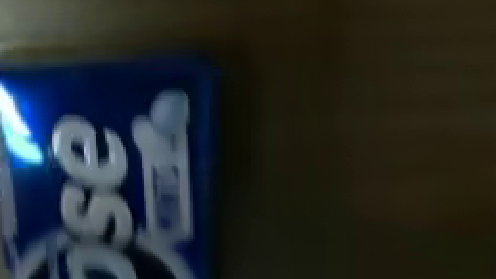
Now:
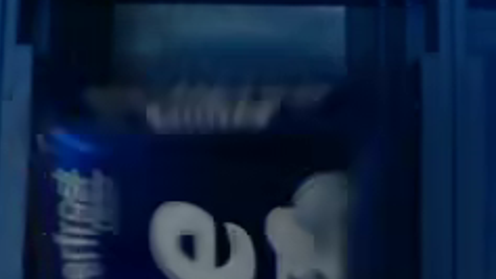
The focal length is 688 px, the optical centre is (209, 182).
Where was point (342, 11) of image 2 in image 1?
out of view
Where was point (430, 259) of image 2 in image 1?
moved
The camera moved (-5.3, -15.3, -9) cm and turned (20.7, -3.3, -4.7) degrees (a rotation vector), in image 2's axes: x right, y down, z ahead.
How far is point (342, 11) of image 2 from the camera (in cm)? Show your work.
Same point in image 1: out of view, so can't triangulate
Depth by eye ~ 23.0 cm
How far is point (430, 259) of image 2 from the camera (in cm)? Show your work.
Same point in image 1: it moved, so can't triangulate
Depth by eye ~ 14.6 cm
